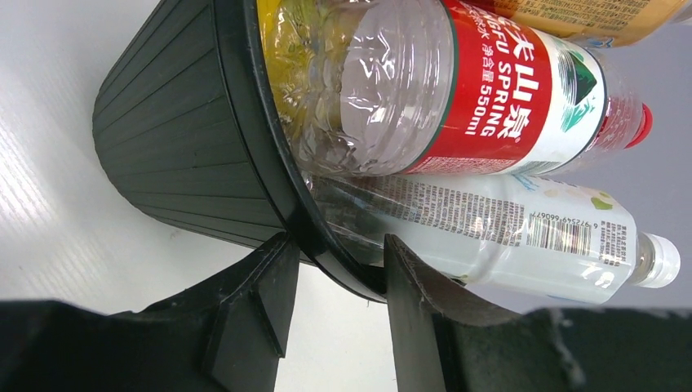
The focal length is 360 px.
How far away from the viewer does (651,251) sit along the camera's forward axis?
7.23 inches

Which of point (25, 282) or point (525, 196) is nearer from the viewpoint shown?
point (525, 196)

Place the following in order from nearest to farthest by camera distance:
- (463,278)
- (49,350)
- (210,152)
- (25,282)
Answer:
(49,350), (210,152), (463,278), (25,282)

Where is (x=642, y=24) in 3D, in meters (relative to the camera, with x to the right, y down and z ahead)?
(0.121, -0.073, 0.146)

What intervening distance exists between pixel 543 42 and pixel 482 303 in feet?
0.402

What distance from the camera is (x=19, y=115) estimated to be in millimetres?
260

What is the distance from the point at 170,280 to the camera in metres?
0.338

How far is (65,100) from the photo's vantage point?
0.920 ft

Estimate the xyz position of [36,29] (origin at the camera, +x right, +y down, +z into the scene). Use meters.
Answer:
(-0.240, -0.130, 0.268)

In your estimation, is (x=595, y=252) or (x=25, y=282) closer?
(x=595, y=252)

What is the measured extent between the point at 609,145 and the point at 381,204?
11.3 cm

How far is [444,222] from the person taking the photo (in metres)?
0.162

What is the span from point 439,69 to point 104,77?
1.002 ft

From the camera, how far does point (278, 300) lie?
10.9 cm

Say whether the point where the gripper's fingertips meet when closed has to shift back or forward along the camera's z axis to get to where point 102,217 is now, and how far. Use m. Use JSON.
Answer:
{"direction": "forward", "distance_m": 0.148}

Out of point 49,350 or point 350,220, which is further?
point 350,220

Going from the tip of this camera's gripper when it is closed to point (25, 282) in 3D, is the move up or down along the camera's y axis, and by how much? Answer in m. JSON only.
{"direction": "down", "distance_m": 0.045}

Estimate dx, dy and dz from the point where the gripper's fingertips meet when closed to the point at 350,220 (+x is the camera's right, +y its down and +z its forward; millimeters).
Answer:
(5, -7, 14)

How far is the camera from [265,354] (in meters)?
0.097

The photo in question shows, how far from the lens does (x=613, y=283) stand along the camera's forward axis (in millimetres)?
168

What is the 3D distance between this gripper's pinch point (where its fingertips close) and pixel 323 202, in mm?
22

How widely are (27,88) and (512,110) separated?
335 mm

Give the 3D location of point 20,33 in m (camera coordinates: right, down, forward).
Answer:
(-0.246, -0.124, 0.262)

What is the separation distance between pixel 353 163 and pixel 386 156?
0.013 metres

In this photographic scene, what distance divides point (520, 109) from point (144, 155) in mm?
201

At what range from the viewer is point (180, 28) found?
0.433 feet

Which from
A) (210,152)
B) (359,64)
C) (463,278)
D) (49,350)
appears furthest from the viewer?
(463,278)
